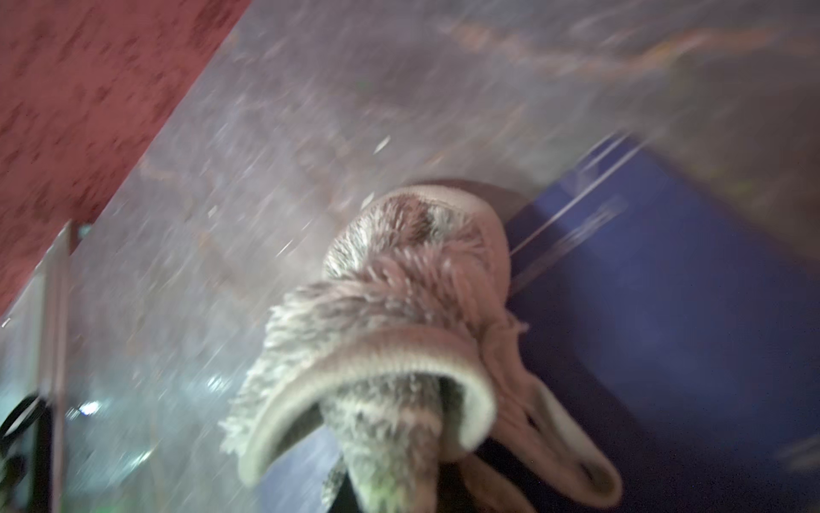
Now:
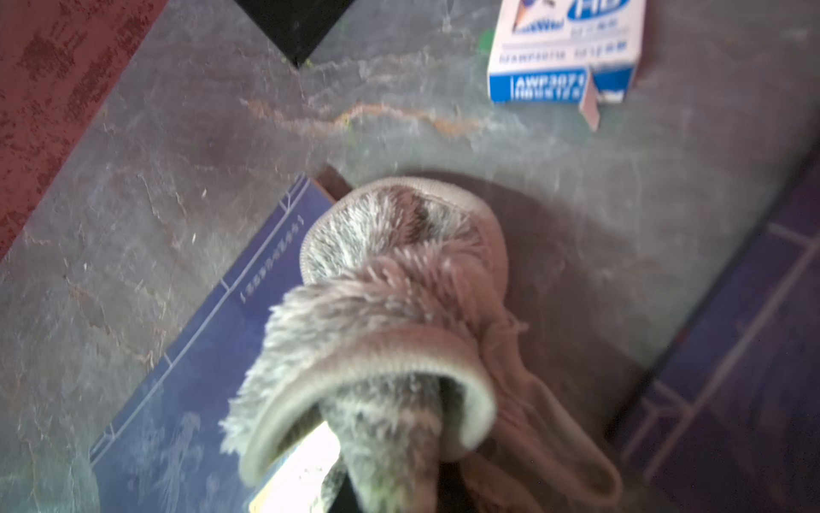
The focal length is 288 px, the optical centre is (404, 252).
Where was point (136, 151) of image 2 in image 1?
[278, 85]
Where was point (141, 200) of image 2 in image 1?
[285, 143]
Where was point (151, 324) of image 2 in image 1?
hidden
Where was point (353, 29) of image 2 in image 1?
out of view
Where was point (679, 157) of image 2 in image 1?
out of view
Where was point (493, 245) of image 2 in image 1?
moved
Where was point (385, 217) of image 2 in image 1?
moved
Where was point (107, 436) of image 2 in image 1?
hidden
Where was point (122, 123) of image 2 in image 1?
[257, 52]
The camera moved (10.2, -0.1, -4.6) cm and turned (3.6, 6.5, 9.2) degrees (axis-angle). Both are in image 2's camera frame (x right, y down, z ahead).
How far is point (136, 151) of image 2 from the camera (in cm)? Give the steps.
Same point in image 1: (278, 85)
Lens distortion: small, but non-square pixels can throw off triangulation
Estimated depth ≈ 25.4 cm
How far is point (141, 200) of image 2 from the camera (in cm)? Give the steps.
Same point in image 1: (285, 143)
Lens distortion: small
Corrected for the turn = (285, 143) rotated by (-3.6, -6.5, -9.2) degrees = (232, 181)
Parallax in x = 232 - 141 = 91 px
Pixels from centre = 232 - 404 = -172 px
Depth = (focal length * move right - pixels from centre * move ahead) / parallax = (288 * 10.2 - (-172) * (-4.6)) / 91 = (2937.6 - 791.2) / 91 = 2146.4 / 91 = 23.6 cm
